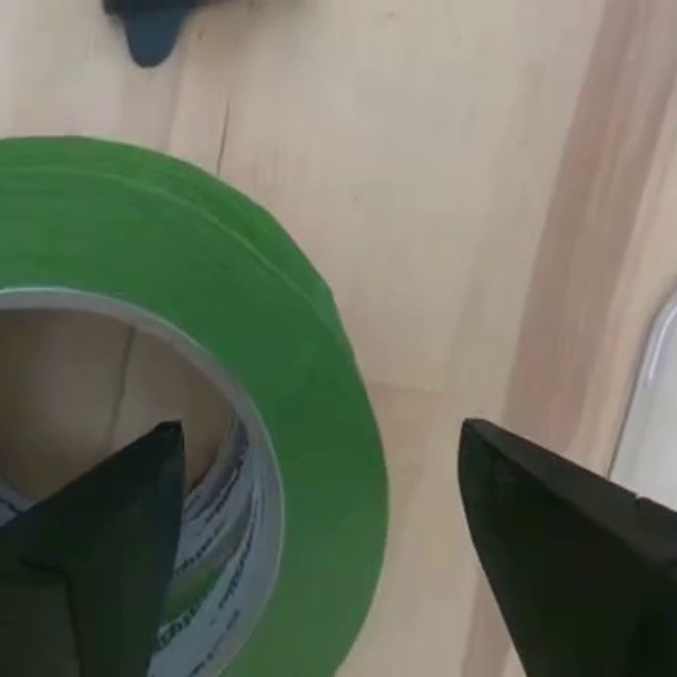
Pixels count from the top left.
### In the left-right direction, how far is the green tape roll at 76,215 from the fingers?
Left by 4.1 cm.

